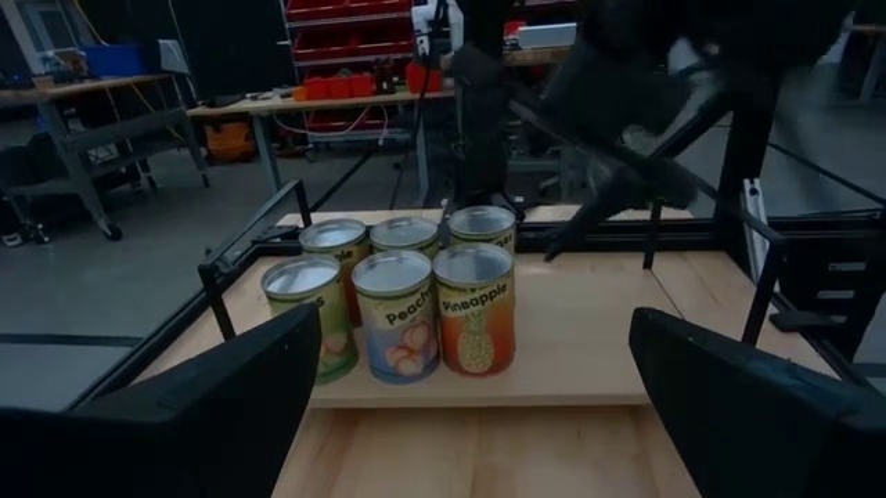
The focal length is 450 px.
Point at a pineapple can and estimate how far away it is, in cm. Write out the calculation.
Position in the image: (475, 264)
Endpoints: (472, 243), (478, 375)
Apparent span = √((478 − 472)² + (375 − 243)²) = 132 px
Physical span ≈ 11.4 cm
Distance from the camera = focal length × physical span / apparent span = 450 × 11.4 / 132 = 38.9 cm
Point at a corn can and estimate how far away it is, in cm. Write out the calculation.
Position in the image: (481, 223)
Endpoints: (447, 222), (516, 232)
Apparent span = √((516 − 447)² + (232 − 222)²) = 70 px
Physical span ≈ 6.8 cm
Distance from the camera = focal length × physical span / apparent span = 450 × 6.8 / 70 = 43.7 cm
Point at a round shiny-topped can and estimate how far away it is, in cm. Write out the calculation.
Position in the image: (404, 234)
Endpoints: (370, 231), (437, 239)
Apparent span = √((437 − 370)² + (239 − 231)²) = 67 px
Physical span ≈ 6.7 cm
Distance from the camera = focal length × physical span / apparent span = 450 × 6.7 / 67 = 45.0 cm
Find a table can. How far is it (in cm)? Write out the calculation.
Position in the image: (302, 281)
Endpoints: (293, 257), (340, 377)
Apparent span = √((340 − 293)² + (377 − 257)²) = 129 px
Physical span ≈ 11.3 cm
Distance from the camera = focal length × physical span / apparent span = 450 × 11.3 / 129 = 39.4 cm
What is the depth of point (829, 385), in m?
0.068
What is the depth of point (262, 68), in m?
4.225
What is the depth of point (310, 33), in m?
3.939
